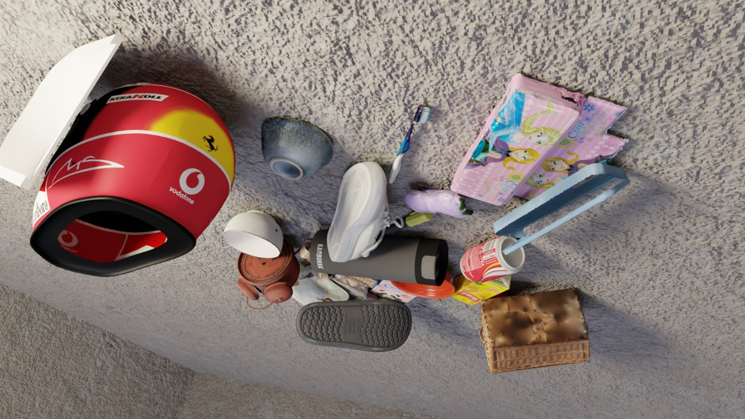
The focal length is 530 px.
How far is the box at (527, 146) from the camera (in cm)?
65.6
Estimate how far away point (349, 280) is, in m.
1.070
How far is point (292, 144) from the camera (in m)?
0.734
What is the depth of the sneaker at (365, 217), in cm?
84.3
